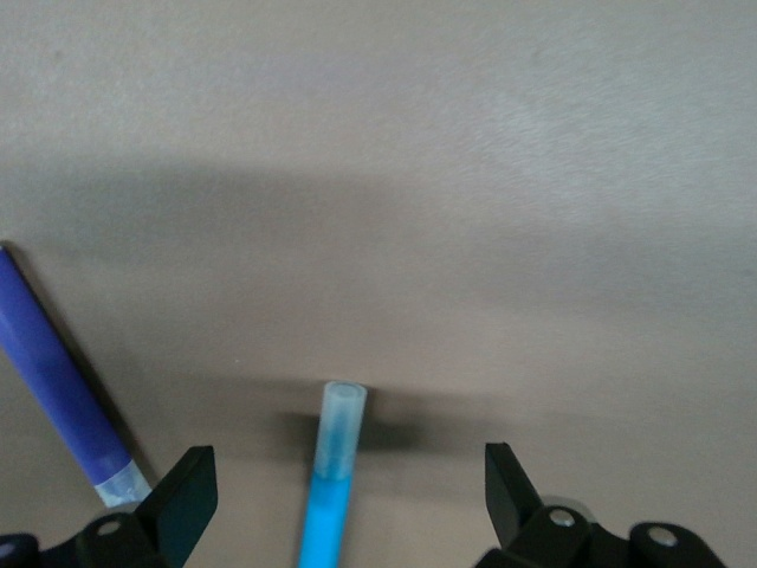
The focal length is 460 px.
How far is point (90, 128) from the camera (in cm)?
15.5
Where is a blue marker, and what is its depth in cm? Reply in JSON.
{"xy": [332, 475], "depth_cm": 17.5}
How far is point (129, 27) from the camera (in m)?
0.147
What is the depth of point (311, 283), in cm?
16.7
